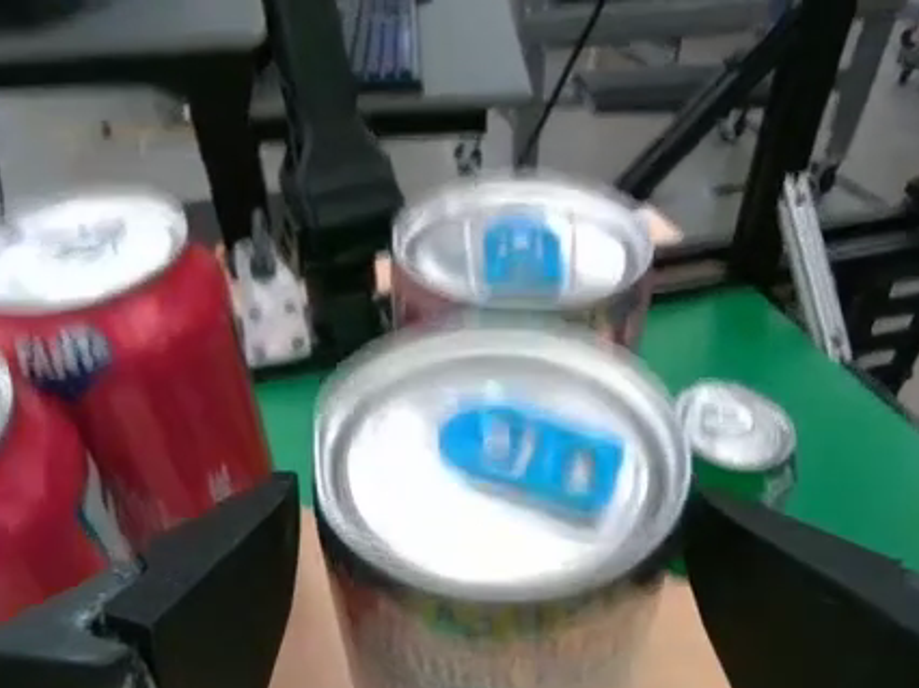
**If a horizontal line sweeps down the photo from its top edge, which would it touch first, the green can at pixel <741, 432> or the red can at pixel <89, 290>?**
the red can

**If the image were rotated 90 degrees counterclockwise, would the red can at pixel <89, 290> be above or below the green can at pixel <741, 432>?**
below

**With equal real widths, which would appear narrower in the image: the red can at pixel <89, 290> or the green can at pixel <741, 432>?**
the green can

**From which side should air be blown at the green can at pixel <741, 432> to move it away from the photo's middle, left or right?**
left

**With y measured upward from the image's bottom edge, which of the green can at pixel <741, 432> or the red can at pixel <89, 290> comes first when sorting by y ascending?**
the green can

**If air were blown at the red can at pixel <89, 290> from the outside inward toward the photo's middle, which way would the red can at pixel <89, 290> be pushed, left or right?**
right

